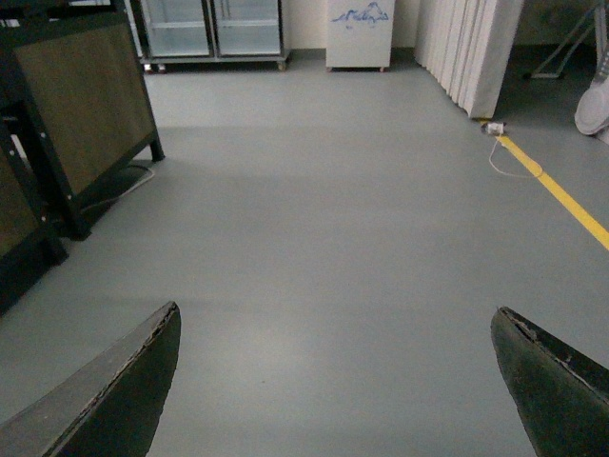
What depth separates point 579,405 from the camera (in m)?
0.071

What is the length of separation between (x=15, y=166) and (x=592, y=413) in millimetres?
1277

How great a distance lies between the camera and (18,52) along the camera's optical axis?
1.019 metres

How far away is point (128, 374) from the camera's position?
7.4 cm

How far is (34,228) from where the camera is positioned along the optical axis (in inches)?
41.81

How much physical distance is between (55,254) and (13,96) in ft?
1.476

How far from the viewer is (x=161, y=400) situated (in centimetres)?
8.8

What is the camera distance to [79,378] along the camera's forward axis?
0.070 meters

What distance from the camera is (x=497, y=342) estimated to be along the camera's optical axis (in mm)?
97

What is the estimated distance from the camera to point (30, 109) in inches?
41.35

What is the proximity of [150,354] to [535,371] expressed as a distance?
0.084 m

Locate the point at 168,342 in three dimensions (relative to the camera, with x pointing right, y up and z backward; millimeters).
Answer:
(-32, -26, -90)

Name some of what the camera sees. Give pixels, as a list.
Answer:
- white box (361, 34)
- loose cable (504, 153)
- dark framed panel (76, 113)

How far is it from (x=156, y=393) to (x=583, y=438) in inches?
3.44

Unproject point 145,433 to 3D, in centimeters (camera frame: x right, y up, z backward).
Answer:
(-3.5, -4.4, -8.2)
